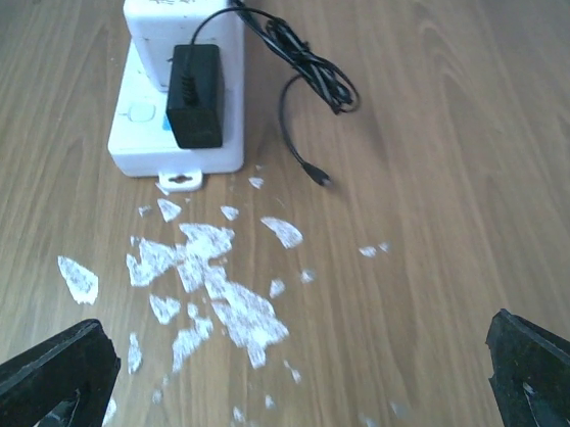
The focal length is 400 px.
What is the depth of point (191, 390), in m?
0.198
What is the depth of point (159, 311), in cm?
21.7
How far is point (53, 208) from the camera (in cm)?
24.7
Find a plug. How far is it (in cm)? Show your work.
Pixel: (194, 99)
Edge pixels: (195, 45), (195, 148)
Apparent span = 148 - 45 = 103 px
Actual span ≈ 5.7 cm
Depth = focal length × actual span / apparent span = 400 × 5.7 / 103 = 22.1 cm
